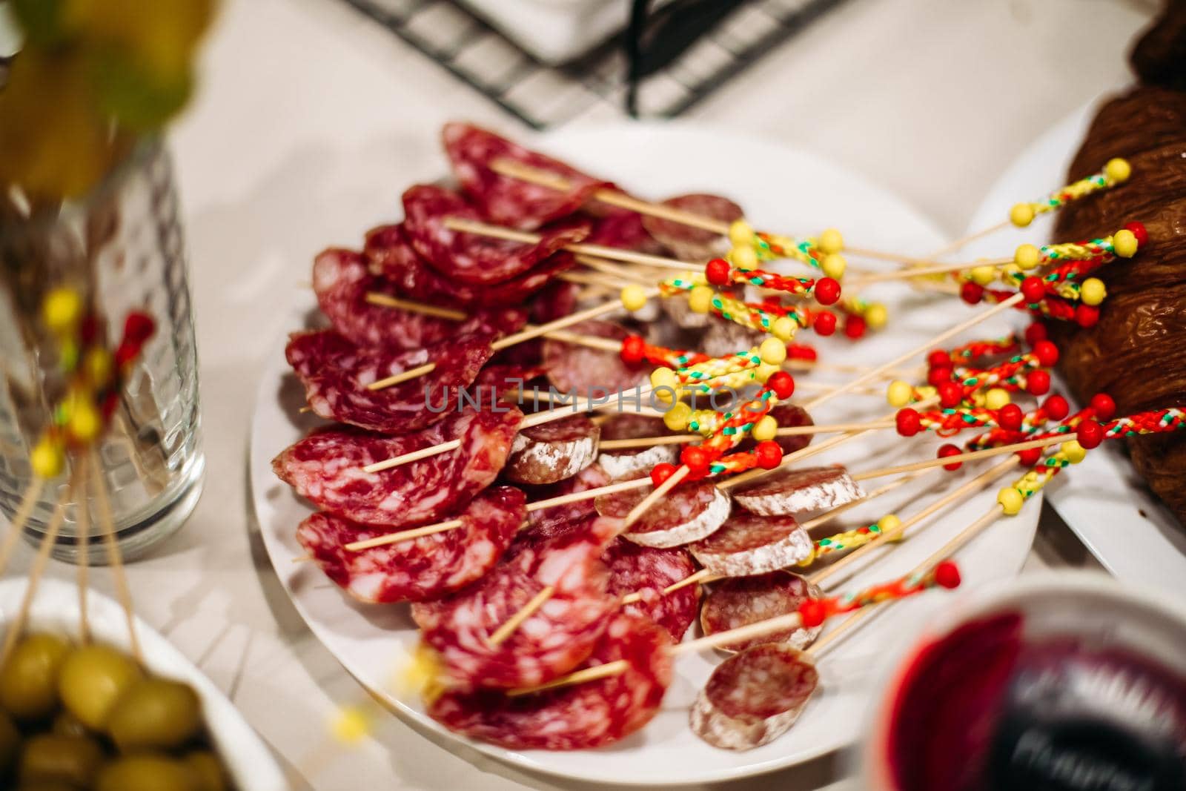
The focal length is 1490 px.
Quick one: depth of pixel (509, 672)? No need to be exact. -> ~14 in
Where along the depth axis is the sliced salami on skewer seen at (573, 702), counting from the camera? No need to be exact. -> ~15 in
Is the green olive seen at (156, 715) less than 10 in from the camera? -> no
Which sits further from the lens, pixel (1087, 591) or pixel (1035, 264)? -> pixel (1035, 264)
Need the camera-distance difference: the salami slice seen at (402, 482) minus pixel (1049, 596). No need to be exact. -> ~4 in
